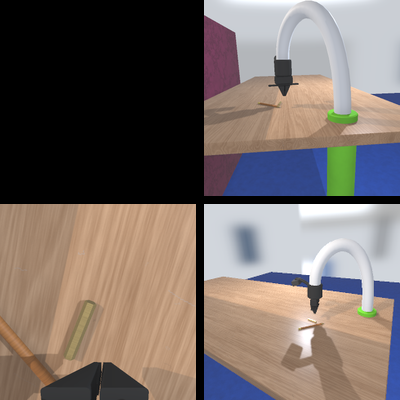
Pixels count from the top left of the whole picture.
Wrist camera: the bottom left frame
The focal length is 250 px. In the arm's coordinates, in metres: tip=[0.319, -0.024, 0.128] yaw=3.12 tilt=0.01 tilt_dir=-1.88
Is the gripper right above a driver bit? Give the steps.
Driver bit: at (80, 330)
Where the gripper would land: (105, 342)
Offset right in the image ≈ -0.017 m
Offset up in the image ≈ 0.014 m
Image right, in the arm's axes = (cos(yaw), sin(yaw)) = (cos(3.12), sin(3.12)) = (-1.000, 0.022)
Image up, in the arm's axes = (-sin(yaw), cos(yaw)) = (-0.022, -1.000)
Move = offset right · image right + offset up · image up = -0.017 · (-1.000, 0.022) + 0.014 · (-0.022, -1.000) = (0.017, -0.014) m
New position = tip + move = (0.319, -0.024) + (0.017, -0.014) = (0.336, -0.038) m
Distance to move = √(0.017² + (-0.014)²) = 0.022 m
Lined up (within 0.02 m)? 0.022 ≥ 0.02, so no
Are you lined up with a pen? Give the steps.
Pen: at (1, 326)
Where the gripper would land: (105, 342)
Offset right in the image ≈ -0.072 m
Offset up in the image ≈ 0.015 m
Image right, in the arm's axes = (cos(yaw), sin(yaw)) = (cos(3.12), sin(3.12)) = (-1.000, 0.022)
Image up, in the arm's axes = (-sin(yaw), cos(yaw)) = (-0.022, -1.000)
Move = offset right · image right + offset up · image up = -0.072 · (-1.000, 0.022) + 0.015 · (-0.022, -1.000) = (0.072, -0.017) m
New position = tip + move = (0.319, -0.024) + (0.072, -0.017) = (0.391, -0.041) m
Distance to move = √(0.072² + (-0.017)²) = 0.074 m
Lined up (within 0.02 m)? 0.074 ≥ 0.02, so no
